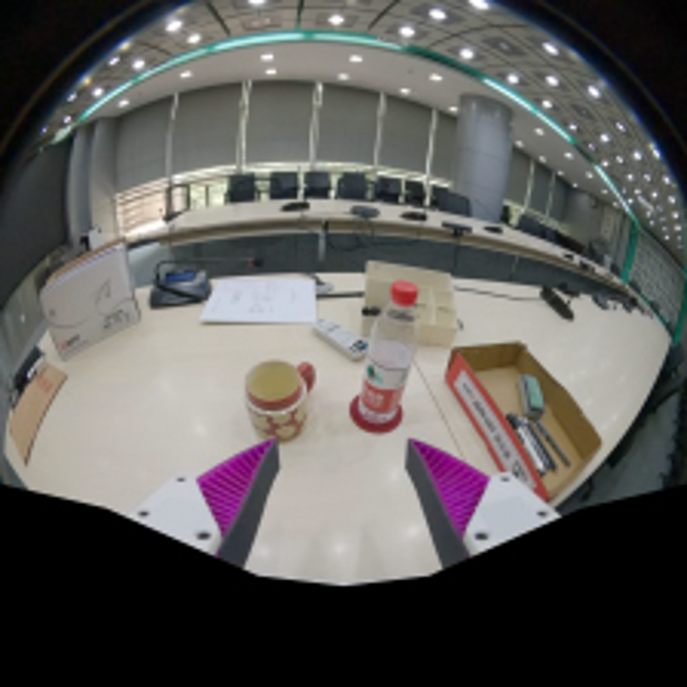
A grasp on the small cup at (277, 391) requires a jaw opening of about 3 in.
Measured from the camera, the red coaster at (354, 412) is 17 in away.
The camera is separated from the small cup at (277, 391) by 13 in.
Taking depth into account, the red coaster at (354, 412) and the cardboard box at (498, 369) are 14 in apart.
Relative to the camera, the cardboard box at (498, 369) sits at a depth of 22 in.
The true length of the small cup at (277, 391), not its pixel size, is 4 in.
